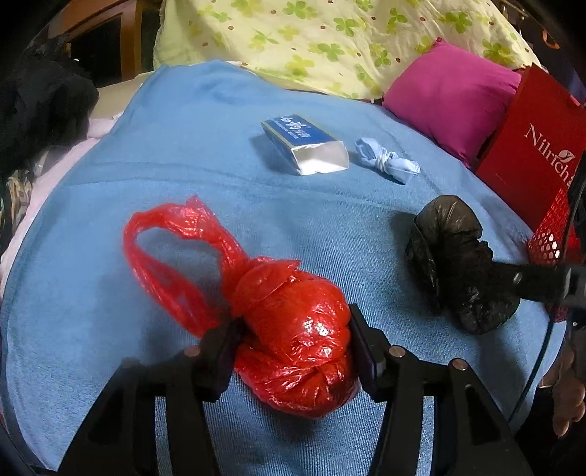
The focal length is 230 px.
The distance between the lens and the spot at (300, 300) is 9 centimetres.
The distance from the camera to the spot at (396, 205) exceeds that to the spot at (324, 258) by 5 centimetres.
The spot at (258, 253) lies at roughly 16 centimetres from the camera.
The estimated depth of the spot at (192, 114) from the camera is 32 centimetres.
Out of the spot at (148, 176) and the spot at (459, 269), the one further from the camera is the spot at (148, 176).
